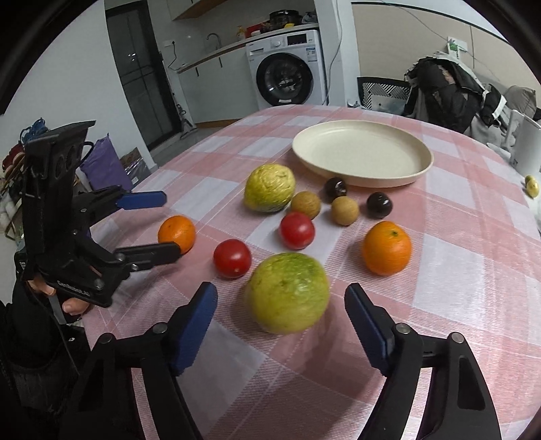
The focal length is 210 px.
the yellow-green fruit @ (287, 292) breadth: 5.1 cm
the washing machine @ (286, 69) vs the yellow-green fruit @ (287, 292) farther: the washing machine
